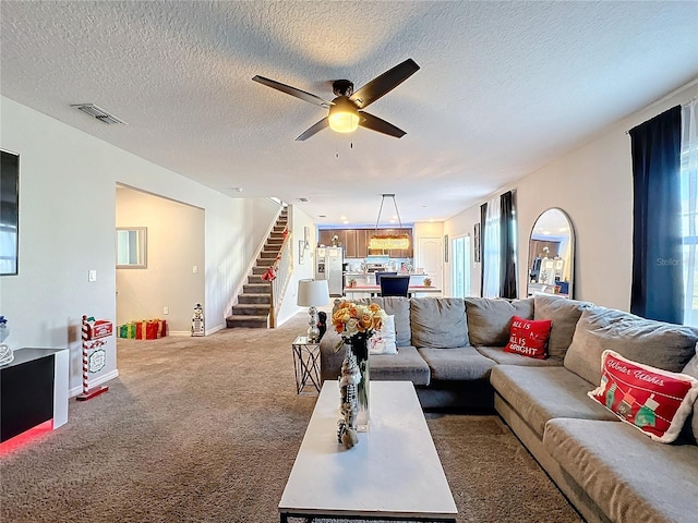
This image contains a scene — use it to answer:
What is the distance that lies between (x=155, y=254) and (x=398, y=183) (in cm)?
441

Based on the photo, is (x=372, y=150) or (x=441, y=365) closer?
(x=441, y=365)

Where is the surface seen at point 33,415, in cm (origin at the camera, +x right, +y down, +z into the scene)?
(-233, 114, 255)

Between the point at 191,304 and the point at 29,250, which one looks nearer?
the point at 29,250

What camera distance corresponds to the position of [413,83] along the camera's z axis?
2.45m

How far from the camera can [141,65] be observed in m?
2.22

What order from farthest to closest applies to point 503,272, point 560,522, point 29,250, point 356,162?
point 503,272, point 356,162, point 29,250, point 560,522

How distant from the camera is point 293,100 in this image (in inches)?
106

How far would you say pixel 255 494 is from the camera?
6.39 ft

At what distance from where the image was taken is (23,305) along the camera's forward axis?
2869mm

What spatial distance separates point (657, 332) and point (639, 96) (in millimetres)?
1831

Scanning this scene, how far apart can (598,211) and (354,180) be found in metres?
3.15

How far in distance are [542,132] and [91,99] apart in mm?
3966

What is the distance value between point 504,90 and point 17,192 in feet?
12.8

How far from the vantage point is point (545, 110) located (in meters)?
2.89

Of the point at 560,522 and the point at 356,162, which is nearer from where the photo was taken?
the point at 560,522

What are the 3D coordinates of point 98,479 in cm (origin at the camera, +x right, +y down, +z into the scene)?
(-152, 133, 210)

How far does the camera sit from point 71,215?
3342 mm

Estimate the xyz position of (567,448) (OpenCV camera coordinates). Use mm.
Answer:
(1067, 913, 1687)

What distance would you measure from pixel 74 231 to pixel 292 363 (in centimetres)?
273

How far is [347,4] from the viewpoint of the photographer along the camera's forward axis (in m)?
1.70

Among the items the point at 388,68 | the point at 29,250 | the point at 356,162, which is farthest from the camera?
the point at 356,162

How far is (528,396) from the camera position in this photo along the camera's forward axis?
2254 mm
